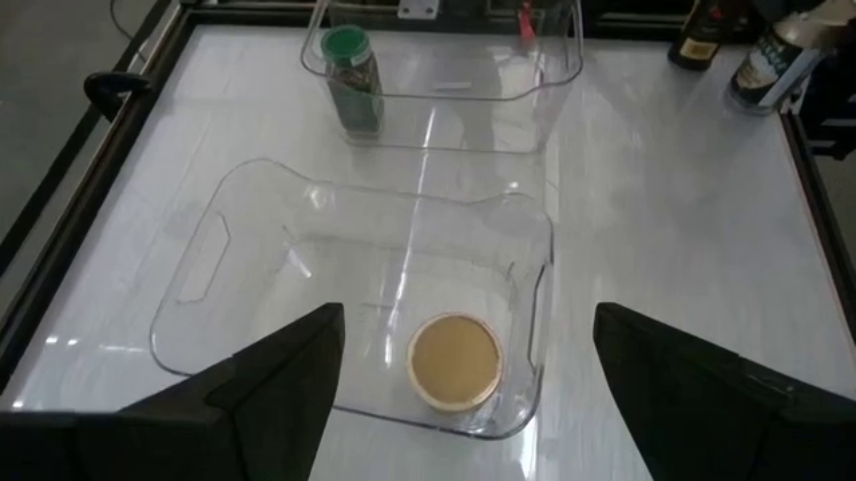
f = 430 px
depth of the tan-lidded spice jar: 259 millimetres
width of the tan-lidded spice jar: 56 millimetres
